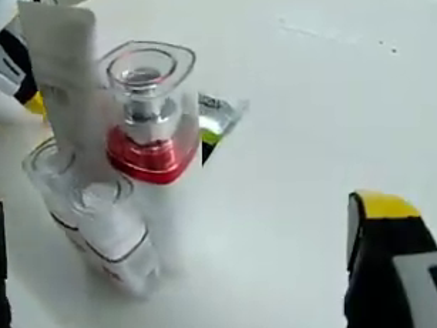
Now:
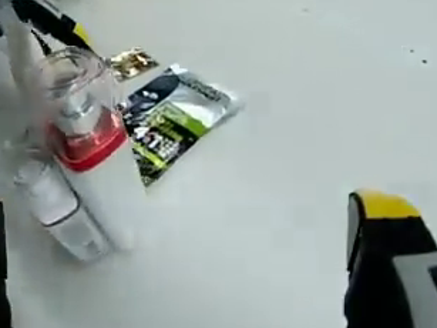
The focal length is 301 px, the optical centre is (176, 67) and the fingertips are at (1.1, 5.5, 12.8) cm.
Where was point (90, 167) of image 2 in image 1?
[172, 178]
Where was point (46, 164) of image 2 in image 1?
[112, 185]
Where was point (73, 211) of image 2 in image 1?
[143, 236]
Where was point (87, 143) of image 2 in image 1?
[168, 150]
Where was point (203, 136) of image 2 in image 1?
[217, 144]
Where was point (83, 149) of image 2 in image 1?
[164, 158]
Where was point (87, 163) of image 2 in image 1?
[169, 174]
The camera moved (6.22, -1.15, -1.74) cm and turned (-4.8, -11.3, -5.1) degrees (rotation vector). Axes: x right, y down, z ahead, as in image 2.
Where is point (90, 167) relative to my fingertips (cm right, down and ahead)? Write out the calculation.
In image 1: (172, 178)
Lens distortion: large, but it mostly cancels out here
Without the rotation = (172, 178) rotated by (4.8, 11.3, 5.1) degrees = (223, 153)
Disparity in x = 223 - 90 = 133 px
Pixels from centre = 223 - 176 = 47 px
Depth = (focal length * move right - pixels from centre * move ahead) / disparity = (301 * 6.22 - 47 * (-1.74)) / 133 = (1872.22 - (-81.78)) / 133 = 1954 / 133 = 14.7 cm
Right of the camera ≈ -4.5 cm
Down from the camera ≈ 5.2 cm
Offset = (right, down, depth) - fingertips = (-4.5, 5.2, 14.7) - (1.1, 5.5, 12.8) = (-5.6, -0.3, 1.9) cm
Is that point where the fingertips would close? no
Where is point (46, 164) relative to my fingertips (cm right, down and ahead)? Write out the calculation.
In image 1: (112, 185)
Lens distortion: too large to triangulate
Estimated depth ≈ 14.2 cm
Right of the camera ≈ -6.8 cm
Down from the camera ≈ 5.1 cm
Offset = (right, down, depth) - fingertips = (-6.8, 5.1, 14.2) - (1.1, 5.5, 12.8) = (-7.9, -0.4, 1.4) cm
Is that point where the fingertips would close? no
